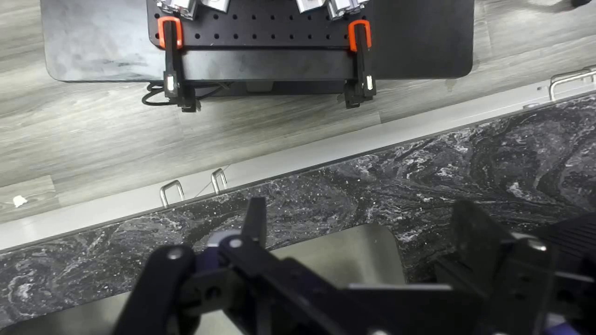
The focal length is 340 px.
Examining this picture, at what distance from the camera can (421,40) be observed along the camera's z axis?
45.0 cm

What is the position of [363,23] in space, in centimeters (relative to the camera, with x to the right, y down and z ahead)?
(7.1, -15.8, 37.1)

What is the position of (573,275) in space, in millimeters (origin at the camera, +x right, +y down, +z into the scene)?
(91, 35, 113)

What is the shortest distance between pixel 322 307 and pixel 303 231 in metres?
0.352

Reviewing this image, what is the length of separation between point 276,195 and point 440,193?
0.700ft

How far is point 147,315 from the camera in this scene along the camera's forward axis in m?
0.082

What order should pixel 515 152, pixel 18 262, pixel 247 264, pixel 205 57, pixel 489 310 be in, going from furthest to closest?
pixel 515 152
pixel 18 262
pixel 205 57
pixel 247 264
pixel 489 310

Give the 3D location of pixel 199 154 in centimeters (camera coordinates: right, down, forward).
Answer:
(-13.5, -2.0, 46.9)

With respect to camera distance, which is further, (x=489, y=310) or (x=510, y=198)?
(x=510, y=198)

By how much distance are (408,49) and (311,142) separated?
177mm

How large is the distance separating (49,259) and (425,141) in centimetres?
47.9

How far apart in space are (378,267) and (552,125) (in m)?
0.321

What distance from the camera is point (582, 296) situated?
0.368ft

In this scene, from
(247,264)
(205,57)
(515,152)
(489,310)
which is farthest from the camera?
(515,152)

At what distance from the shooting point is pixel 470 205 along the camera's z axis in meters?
0.148

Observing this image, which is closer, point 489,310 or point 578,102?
point 489,310

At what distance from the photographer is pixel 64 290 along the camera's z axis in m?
0.409

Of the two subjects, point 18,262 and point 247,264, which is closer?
point 247,264

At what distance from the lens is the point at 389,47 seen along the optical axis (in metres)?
0.443

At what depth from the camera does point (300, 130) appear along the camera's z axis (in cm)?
48.1

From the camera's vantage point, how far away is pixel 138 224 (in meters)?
0.408

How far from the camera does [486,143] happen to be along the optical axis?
444 mm

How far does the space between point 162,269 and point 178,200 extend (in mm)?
373
